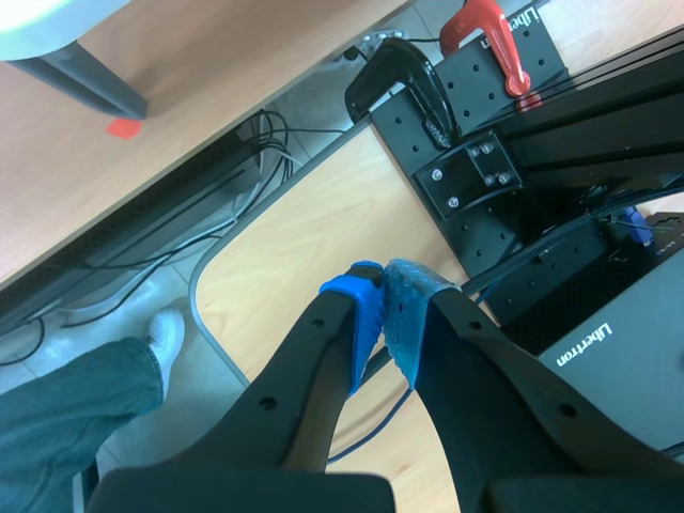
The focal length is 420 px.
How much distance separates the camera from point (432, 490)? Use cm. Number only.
46.5
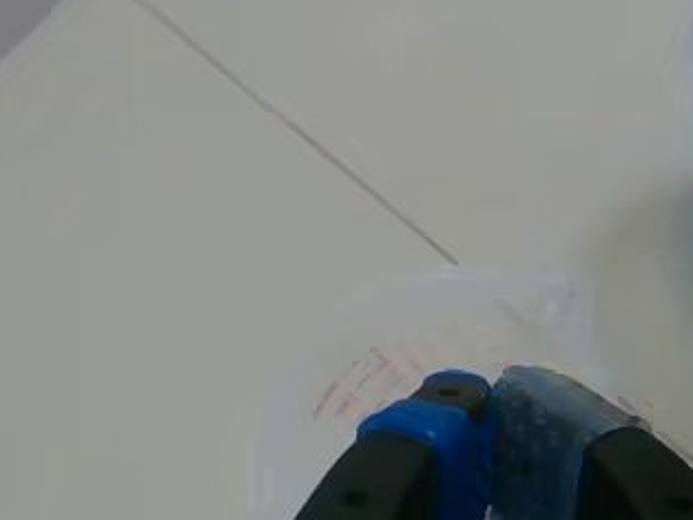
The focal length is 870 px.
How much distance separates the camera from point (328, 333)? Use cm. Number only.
32.9
